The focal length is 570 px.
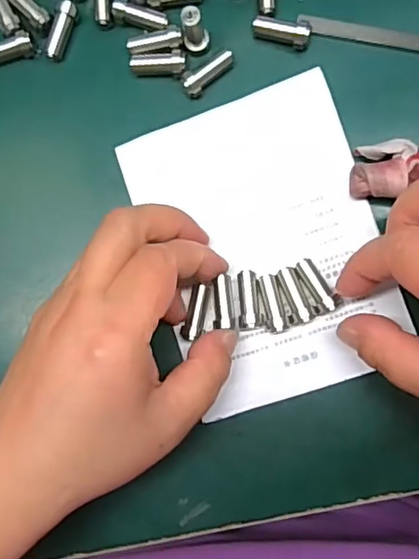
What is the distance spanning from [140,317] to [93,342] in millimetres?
20

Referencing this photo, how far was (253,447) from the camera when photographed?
10.33 inches

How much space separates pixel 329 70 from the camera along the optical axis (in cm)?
27.1

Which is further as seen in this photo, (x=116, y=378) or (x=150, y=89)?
(x=150, y=89)

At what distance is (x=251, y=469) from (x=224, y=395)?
3.8cm

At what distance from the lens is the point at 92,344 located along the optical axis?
20.7 centimetres

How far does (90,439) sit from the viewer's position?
0.680 ft

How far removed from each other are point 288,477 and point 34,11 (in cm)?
25.3

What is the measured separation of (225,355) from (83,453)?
0.072 meters

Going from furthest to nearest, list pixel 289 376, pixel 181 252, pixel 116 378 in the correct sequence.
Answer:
pixel 289 376
pixel 181 252
pixel 116 378

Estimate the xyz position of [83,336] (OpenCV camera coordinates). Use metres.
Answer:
(-0.047, 0.022, 0.209)

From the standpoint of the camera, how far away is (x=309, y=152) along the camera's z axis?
27.1cm

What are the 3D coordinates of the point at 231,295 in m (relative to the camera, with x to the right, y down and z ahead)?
(0.010, 0.008, 0.260)

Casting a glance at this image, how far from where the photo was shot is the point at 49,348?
21.3cm

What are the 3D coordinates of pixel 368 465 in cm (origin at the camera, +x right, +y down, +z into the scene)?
(7.2, 8.5, 25.5)

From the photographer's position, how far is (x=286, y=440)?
0.261 metres

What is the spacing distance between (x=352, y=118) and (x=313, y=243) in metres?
0.061

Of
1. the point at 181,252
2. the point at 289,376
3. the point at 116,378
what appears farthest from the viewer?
the point at 289,376

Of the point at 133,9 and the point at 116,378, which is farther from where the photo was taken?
the point at 133,9

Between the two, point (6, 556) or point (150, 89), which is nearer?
point (6, 556)

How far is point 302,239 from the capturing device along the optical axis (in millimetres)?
265

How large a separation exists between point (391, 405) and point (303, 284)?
6.8 cm

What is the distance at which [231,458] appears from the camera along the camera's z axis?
0.262 meters
